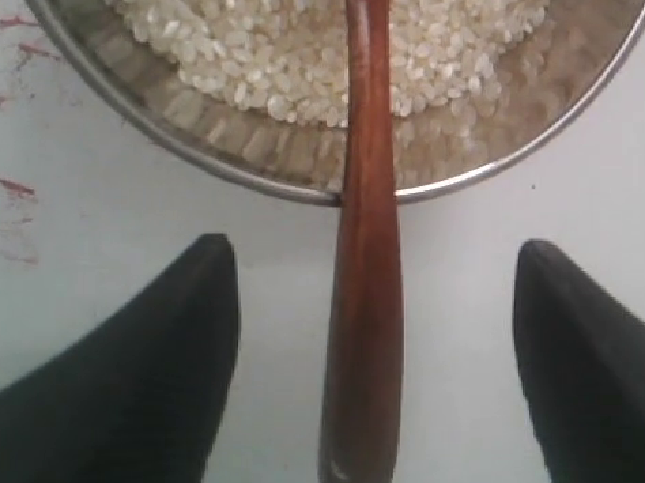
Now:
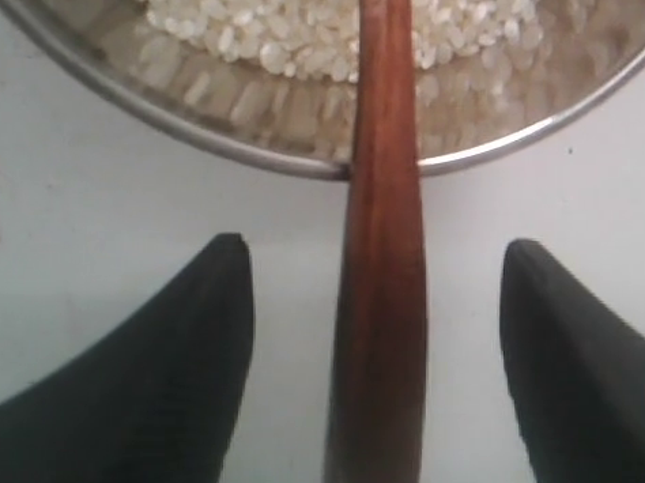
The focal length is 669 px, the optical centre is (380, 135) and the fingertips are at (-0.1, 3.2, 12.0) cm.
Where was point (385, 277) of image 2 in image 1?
[370, 282]
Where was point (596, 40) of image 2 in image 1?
[547, 90]
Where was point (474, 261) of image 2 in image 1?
[451, 279]
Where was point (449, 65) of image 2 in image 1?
[423, 114]
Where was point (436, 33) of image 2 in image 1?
[412, 87]
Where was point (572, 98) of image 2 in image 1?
[523, 139]
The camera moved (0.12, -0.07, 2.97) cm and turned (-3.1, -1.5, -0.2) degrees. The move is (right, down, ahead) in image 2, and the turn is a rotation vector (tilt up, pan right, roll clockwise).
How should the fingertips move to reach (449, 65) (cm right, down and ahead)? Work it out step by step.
Same point in image 1: (423, 114)
Lens distortion: small, but the parallax is too slight for a reliable depth
Depth ≈ 14.9 cm
Right of the camera = (x - centre x) × depth / focal length = (449 - 380) × 14.9 / 669 = 1.5 cm
Down from the camera = (y - centre y) × depth / focal length = (65 - 135) × 14.9 / 669 = -1.6 cm
From the fingertips = (right, down, depth) - fingertips = (1.5, -1.6, 14.9) - (-0.1, 3.2, 12.0) = (1.6, -4.8, 2.9) cm
Between the fingers? no
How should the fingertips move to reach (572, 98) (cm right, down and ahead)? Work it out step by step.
Same point in image 1: (523, 139)
Lens distortion: small
Without the rotation = (523, 139) rotated by (3.1, 1.5, 0.2) degrees = (542, 103)
Parallax in x = 542 - 572 = -30 px
Pixels from centre = 542 - 380 = 162 px
Depth = (focal length × move right - pixels from centre × move ahead) / parallax = (669 × 0.12 - 162 × 2.97) / (-30) = (80.28 - 481.14) / (-30) = -400.86 / (-30) = 13.4 cm
Right of the camera = (x - centre x) × depth / focal length = (572 - 380) × 13.4 / 669 = 3.8 cm
Down from the camera = (y - centre y) × depth / focal length = (98 - 135) × 13.4 / 669 = -0.7 cm
From the fingertips = (right, down, depth) - fingertips = (3.8, -0.7, 13.4) - (-0.1, 3.2, 12.0) = (3.9, -3.9, 1.4) cm
Between the fingers? no
